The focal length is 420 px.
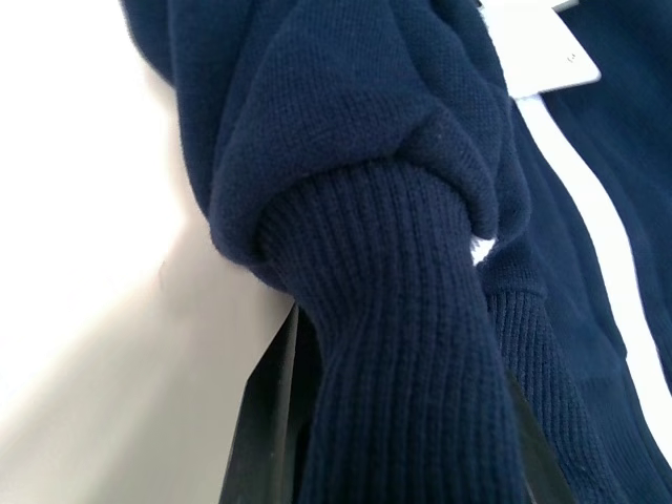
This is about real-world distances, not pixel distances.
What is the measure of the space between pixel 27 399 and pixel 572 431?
117mm

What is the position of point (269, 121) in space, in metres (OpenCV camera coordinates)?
(-0.009, -0.019, 0.060)

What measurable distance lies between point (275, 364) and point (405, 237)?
2.9 centimetres

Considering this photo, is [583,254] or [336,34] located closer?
[336,34]

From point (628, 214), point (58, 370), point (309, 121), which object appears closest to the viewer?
point (309, 121)

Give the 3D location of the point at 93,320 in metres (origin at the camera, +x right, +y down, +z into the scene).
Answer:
(-0.058, 0.017, 0.101)

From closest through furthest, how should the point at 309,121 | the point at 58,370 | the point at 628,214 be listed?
the point at 309,121
the point at 58,370
the point at 628,214

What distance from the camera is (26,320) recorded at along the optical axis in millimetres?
98

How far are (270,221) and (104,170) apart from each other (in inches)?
3.07

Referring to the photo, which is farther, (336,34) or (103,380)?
(103,380)

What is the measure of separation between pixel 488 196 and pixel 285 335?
3.8 cm

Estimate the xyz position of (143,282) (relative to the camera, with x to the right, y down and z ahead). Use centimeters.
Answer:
(-4.8, 0.8, 10.6)

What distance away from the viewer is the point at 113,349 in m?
0.10

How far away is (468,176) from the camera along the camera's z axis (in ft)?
0.20

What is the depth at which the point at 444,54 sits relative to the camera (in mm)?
76

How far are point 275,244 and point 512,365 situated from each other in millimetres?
56

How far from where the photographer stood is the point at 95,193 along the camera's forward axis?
11.2 cm

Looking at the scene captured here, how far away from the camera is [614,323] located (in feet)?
0.41

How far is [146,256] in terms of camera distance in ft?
0.36

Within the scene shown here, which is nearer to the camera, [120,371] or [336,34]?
[336,34]

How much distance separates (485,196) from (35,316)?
10.4 centimetres

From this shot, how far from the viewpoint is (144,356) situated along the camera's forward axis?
0.330 ft

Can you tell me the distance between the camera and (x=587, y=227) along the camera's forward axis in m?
0.13
